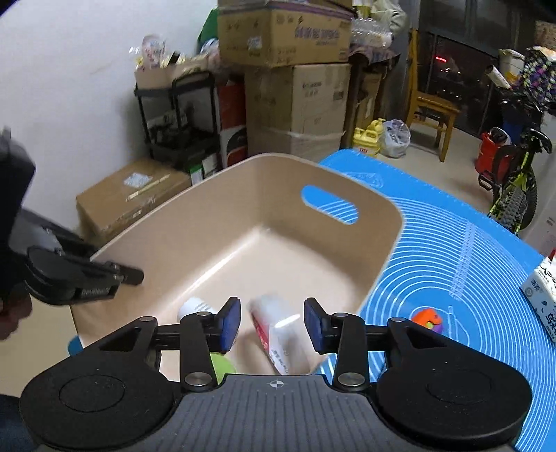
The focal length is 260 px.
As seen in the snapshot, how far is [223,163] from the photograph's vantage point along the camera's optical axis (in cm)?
109.8

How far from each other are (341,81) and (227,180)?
0.922m

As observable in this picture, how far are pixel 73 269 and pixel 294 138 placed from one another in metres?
0.885

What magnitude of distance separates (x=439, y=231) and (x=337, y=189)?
0.795 ft

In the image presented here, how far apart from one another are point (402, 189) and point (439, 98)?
69.82 inches

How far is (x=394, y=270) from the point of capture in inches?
13.29

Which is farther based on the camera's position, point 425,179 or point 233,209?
point 425,179

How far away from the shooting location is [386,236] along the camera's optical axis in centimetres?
25.6

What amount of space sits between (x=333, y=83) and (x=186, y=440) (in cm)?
110.7

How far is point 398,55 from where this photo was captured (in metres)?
1.203

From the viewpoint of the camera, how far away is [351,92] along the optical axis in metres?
1.019

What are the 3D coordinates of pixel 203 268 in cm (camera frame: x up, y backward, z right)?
(-3.0, -32.3, -9.2)

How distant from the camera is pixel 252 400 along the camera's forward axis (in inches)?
2.00

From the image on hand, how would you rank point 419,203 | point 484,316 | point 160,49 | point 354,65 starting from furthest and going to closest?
point 354,65 > point 160,49 > point 419,203 > point 484,316

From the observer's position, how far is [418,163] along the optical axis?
1.529m

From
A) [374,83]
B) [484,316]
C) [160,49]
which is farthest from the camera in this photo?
[374,83]

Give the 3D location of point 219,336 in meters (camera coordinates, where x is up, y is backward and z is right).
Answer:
(-0.035, -0.093, -0.021)

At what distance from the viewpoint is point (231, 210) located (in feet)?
1.073

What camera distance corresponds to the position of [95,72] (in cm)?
68.6

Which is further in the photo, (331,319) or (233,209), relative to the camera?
(233,209)

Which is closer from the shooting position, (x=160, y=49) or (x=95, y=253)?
(x=95, y=253)

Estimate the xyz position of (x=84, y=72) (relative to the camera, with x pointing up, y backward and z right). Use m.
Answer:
(0.688, -0.652, -0.763)

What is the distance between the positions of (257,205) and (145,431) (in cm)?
33.3
